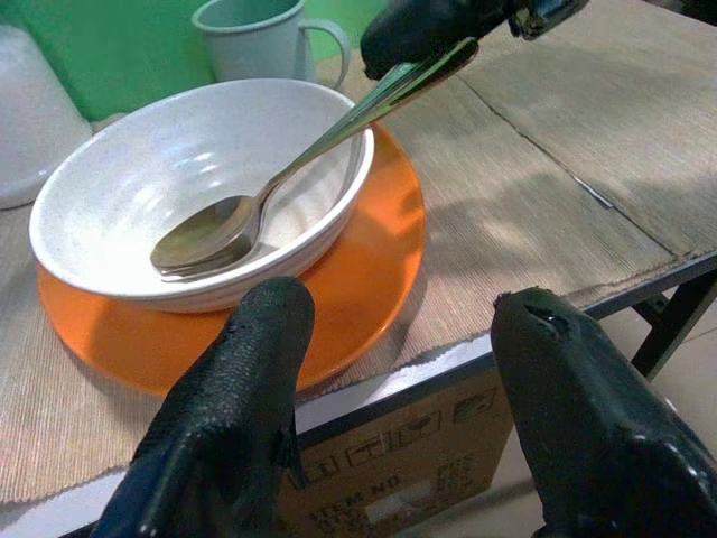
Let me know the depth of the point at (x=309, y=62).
Roughly 341 mm.
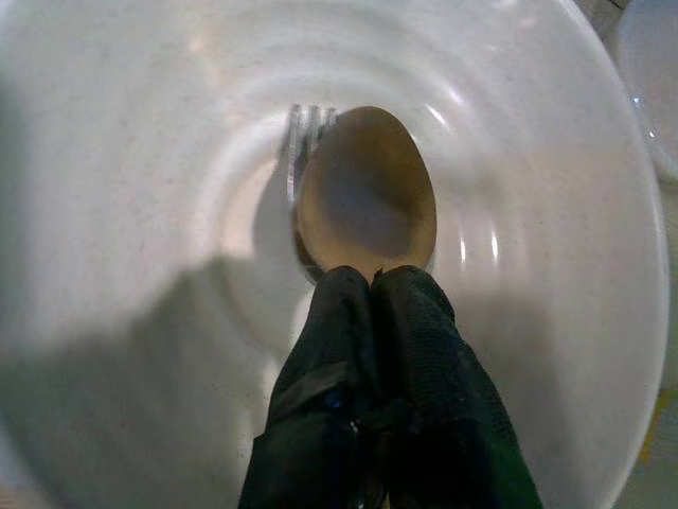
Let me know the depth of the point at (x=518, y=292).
Roughly 148 mm.
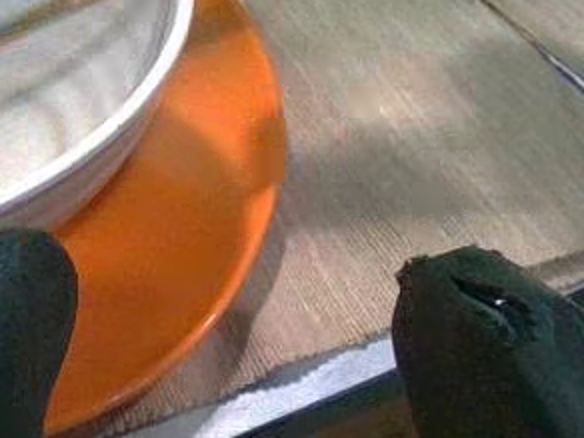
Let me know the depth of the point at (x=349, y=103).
Roughly 276 mm.
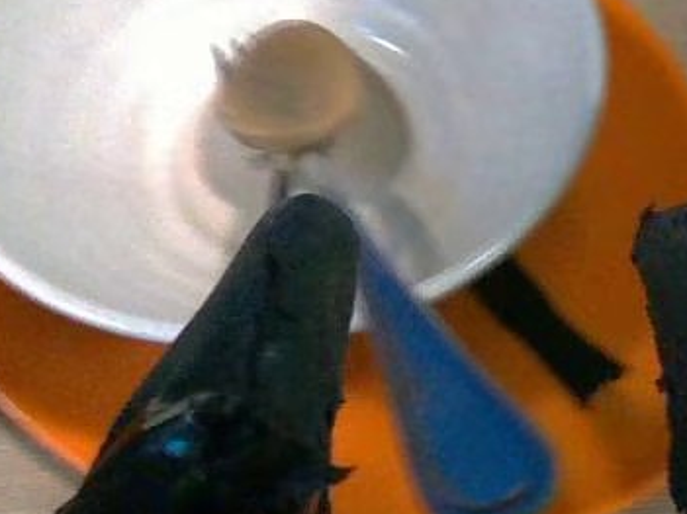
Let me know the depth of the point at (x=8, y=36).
Roughly 212 mm.
